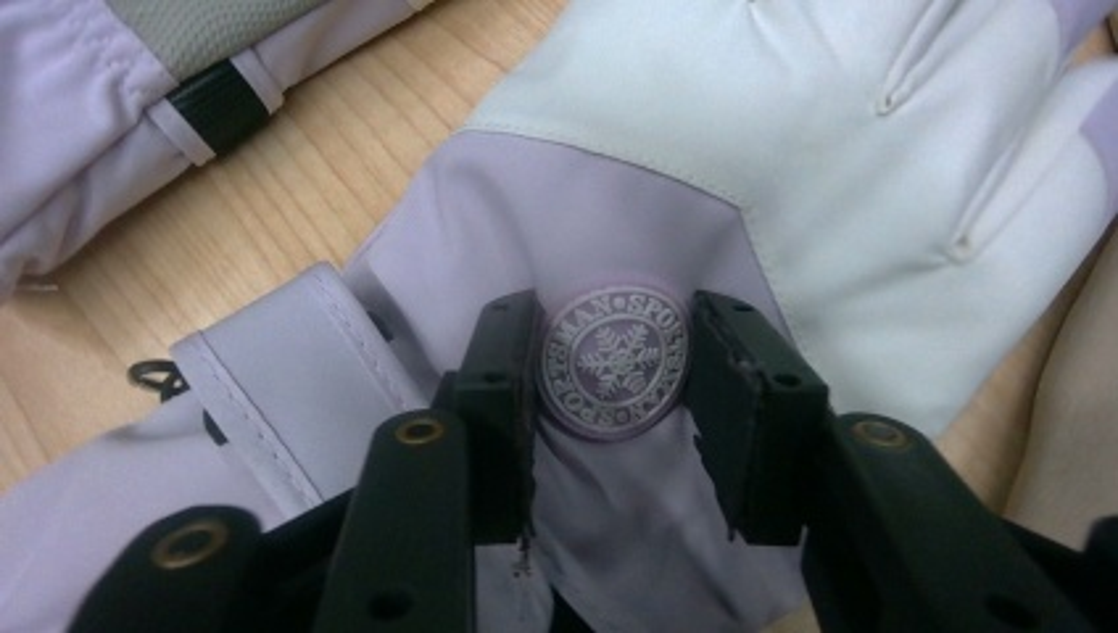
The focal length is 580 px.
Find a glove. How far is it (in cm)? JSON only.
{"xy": [172, 72], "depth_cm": 12.2}
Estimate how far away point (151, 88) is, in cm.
12.1
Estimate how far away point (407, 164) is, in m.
0.143
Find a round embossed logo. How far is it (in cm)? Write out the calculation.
Position in the image: (615, 344)
Edge pixels: (614, 288), (614, 439)
Apparent span = 439 − 288 = 151 px
Physical span ≈ 2.5 cm
Depth = focal length × physical span ÷ apparent span = 580 × 2.5 ÷ 151 = 9.6 cm
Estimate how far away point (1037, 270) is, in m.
0.120
